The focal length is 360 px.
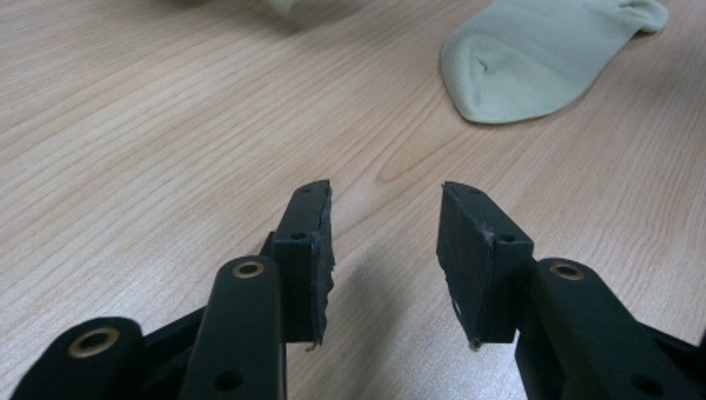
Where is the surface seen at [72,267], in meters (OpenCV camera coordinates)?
(-0.093, 0.022, 0.118)

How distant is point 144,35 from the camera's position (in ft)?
0.599

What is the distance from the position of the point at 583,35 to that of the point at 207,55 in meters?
0.220

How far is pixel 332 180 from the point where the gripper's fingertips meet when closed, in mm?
40

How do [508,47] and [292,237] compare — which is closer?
[292,237]

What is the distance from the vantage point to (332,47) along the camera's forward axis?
0.191 m

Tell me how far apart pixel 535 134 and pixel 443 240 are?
10.3cm

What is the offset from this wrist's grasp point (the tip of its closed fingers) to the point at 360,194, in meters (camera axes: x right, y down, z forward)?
(-0.007, -0.010, 0.030)

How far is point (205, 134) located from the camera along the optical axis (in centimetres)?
15.3

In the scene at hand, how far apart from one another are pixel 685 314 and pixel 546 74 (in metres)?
0.129

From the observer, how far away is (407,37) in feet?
0.663

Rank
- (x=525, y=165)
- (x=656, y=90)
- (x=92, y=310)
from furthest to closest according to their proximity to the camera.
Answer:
(x=656, y=90)
(x=525, y=165)
(x=92, y=310)

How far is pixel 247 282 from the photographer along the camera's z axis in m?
0.067

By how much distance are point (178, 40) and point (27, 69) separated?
0.066 m

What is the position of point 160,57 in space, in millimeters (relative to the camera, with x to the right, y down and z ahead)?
(-94, -70, 175)

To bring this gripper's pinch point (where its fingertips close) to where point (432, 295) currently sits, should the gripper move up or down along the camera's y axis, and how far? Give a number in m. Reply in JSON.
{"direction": "down", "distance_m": 0.025}

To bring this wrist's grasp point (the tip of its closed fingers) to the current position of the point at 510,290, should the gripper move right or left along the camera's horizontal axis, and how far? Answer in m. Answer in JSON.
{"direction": "right", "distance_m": 0.023}

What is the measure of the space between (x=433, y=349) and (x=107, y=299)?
0.345 ft

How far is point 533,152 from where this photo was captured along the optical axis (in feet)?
0.540

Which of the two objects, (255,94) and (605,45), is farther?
(605,45)

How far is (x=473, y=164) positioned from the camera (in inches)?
6.22

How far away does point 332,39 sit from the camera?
19.5 cm

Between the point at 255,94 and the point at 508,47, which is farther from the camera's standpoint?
the point at 508,47

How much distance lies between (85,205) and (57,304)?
3.6 cm

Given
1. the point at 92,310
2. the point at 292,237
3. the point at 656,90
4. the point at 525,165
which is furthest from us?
the point at 656,90

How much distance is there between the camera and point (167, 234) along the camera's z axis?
127mm

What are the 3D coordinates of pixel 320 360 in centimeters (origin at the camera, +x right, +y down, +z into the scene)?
(-1.0, 4.9, 11.0)
